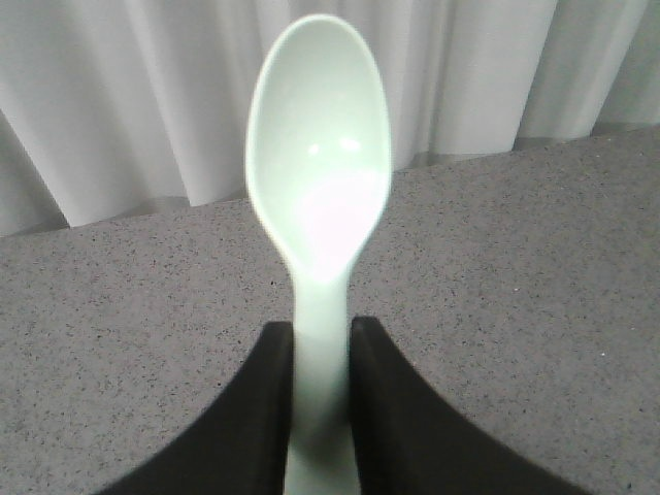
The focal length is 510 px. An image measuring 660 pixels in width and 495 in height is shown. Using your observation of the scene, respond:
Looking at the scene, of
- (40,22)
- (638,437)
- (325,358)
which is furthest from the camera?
(40,22)

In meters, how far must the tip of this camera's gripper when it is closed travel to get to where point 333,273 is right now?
0.019

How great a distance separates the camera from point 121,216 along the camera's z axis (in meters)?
0.659

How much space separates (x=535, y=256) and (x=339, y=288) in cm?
50.9

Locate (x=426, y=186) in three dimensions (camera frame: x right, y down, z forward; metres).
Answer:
(0.138, -0.051, 0.653)

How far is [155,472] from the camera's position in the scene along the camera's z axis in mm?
63

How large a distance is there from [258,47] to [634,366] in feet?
1.619

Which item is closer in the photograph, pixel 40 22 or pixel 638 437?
pixel 638 437

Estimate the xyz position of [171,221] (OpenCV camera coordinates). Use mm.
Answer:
(-182, -6, 635)

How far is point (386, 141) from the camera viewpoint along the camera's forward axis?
138 mm

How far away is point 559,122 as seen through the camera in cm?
69.2

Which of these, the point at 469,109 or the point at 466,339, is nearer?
the point at 466,339

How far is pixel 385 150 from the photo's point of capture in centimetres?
13.8

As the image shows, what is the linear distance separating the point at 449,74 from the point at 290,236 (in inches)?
22.15

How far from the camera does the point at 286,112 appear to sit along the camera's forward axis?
13.2cm

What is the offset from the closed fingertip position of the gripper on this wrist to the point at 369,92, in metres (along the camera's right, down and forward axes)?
(0.013, -0.066, 0.017)

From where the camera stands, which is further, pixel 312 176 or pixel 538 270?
pixel 538 270

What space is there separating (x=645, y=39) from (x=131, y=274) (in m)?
0.677

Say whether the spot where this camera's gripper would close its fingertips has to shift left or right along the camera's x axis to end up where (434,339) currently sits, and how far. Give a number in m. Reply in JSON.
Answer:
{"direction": "right", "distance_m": 0.115}

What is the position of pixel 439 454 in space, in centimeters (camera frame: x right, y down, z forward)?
(1.6, 3.0, 6.8)

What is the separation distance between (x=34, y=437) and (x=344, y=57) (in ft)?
1.589

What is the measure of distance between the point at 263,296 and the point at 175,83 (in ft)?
0.798

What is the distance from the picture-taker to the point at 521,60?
0.581 m

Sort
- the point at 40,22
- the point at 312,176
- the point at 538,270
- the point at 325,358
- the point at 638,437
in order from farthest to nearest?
the point at 538,270 → the point at 40,22 → the point at 638,437 → the point at 312,176 → the point at 325,358

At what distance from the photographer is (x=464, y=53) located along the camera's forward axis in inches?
23.73

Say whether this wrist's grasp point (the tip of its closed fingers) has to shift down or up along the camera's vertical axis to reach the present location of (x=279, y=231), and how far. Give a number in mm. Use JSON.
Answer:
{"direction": "up", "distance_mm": 29}

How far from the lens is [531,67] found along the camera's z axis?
0.583 meters
